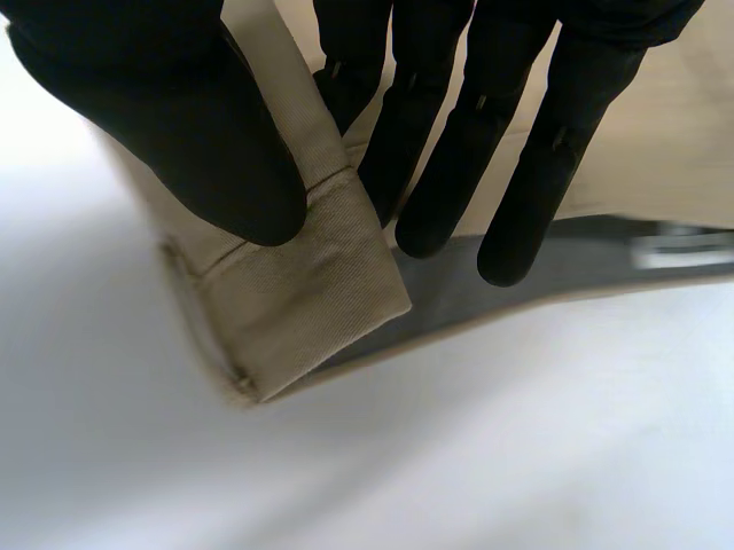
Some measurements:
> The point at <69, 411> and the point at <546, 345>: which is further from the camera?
The point at <546, 345>
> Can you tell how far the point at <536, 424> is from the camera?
18.7 centimetres
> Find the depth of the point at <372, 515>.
17.9 centimetres
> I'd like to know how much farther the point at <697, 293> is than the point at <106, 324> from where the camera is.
5.6 centimetres
